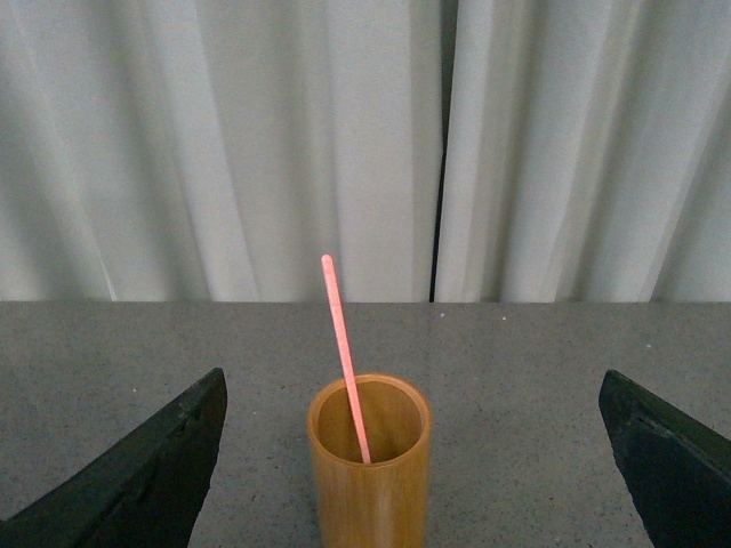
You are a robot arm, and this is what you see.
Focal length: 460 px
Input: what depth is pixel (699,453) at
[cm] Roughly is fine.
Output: 7 centimetres
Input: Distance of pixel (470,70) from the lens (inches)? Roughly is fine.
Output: 19 inches
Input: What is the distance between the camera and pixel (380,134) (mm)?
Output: 517 millimetres
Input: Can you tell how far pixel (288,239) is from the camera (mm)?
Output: 606 millimetres
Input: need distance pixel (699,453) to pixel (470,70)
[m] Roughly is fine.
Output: 0.48 metres
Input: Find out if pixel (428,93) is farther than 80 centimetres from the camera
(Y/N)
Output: N
